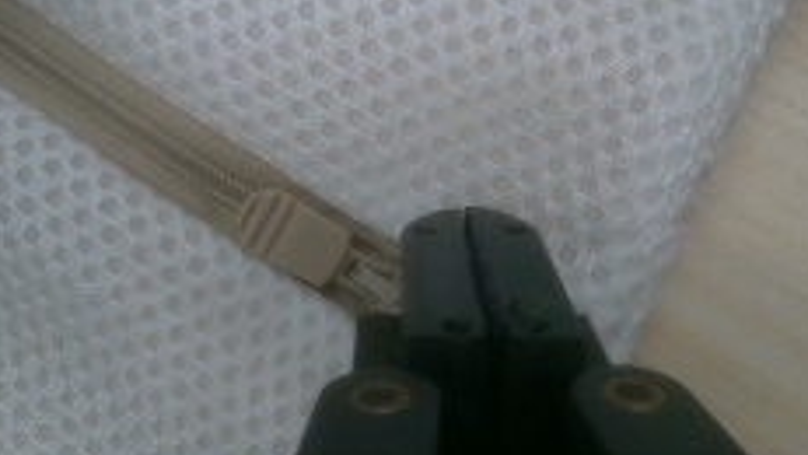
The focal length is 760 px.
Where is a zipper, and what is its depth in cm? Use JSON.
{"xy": [295, 232], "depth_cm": 9.8}
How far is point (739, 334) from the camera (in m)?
0.105
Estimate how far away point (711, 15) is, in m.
0.103
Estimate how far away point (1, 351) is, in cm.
10.7
